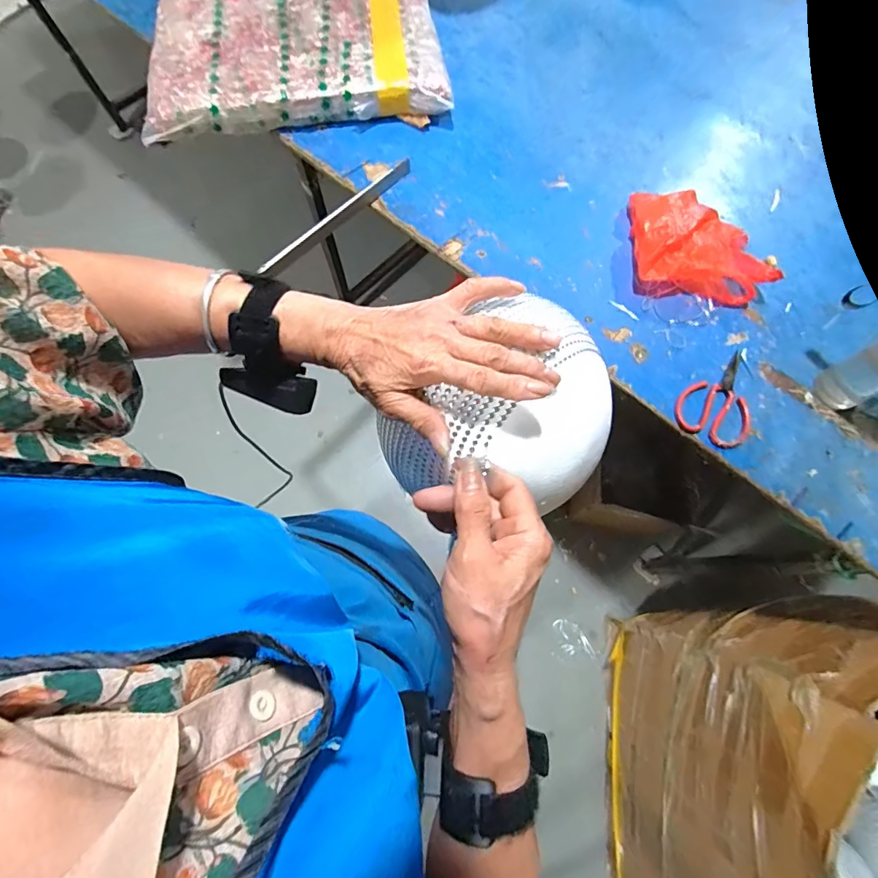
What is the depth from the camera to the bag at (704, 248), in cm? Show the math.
Opposite edges: (634, 272), (783, 272)
True span across the view ≈ 23.6 cm
Span in the image = 783 − 634 = 149 px
Focal length ≈ 450 px
Distance = focal length × true span ÷ span in the image = 450 × 23.6 ÷ 149 = 71.3 cm
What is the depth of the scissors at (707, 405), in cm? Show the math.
Opposite edges: (735, 352), (735, 448)
True span across the view ≈ 13.8 cm
Span in the image = 448 − 352 = 96 px
Distance = focal length × true span ÷ span in the image = 450 × 13.8 ÷ 96 = 64.7 cm
